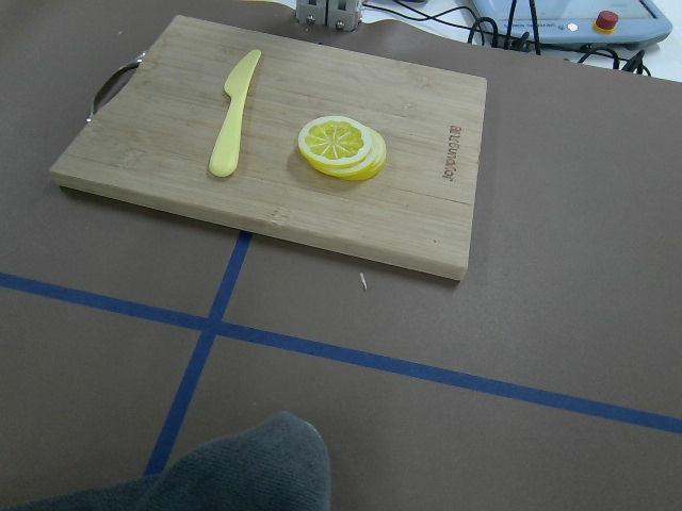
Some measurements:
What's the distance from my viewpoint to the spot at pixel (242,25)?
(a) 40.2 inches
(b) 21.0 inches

(b)

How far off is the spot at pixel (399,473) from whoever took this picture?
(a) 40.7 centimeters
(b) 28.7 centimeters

(b)

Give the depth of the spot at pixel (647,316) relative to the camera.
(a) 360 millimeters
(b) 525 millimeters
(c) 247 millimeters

(a)

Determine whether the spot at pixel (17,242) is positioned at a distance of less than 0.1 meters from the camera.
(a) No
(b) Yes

(a)

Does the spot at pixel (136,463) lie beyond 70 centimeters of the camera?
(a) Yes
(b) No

(b)

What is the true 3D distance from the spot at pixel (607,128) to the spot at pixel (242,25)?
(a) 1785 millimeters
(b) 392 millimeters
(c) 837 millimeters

(b)

